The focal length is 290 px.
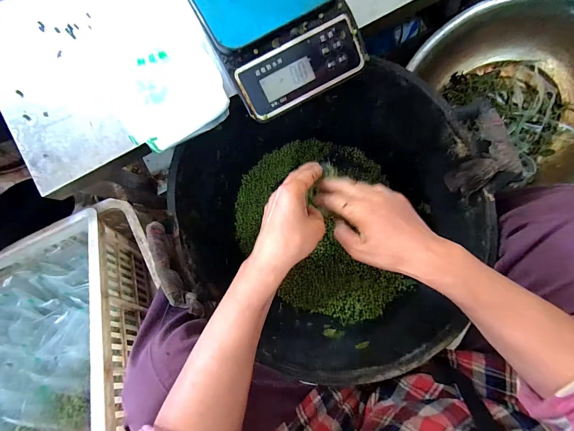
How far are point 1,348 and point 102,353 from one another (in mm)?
209

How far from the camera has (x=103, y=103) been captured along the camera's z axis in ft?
1.109

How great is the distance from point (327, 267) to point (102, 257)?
1.268 ft

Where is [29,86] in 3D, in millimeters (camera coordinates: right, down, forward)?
(-314, -158, 348)

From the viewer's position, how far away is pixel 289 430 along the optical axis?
0.328 meters

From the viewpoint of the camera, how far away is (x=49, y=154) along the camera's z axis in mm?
343

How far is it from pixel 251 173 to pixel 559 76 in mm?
585

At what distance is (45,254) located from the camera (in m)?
0.515

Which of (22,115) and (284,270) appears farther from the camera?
(22,115)

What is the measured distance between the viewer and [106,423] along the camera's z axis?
13.10 inches

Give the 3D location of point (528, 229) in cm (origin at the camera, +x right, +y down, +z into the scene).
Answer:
(29.8, 1.7, 35.3)

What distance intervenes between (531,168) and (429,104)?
9.65 inches

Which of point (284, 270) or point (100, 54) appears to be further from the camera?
point (100, 54)

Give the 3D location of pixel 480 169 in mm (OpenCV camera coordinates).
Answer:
(269, -64, 396)

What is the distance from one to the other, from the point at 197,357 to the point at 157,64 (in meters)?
0.324

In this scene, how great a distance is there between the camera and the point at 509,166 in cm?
36.7

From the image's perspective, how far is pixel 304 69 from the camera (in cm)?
32.3

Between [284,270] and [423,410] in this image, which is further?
[423,410]

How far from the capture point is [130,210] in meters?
0.513

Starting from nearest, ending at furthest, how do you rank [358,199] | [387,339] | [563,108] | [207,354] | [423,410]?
[207,354]
[358,199]
[423,410]
[387,339]
[563,108]

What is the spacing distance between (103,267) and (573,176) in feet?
2.524

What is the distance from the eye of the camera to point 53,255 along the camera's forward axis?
50.7 centimetres

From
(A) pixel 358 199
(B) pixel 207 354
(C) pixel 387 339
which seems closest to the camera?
(B) pixel 207 354
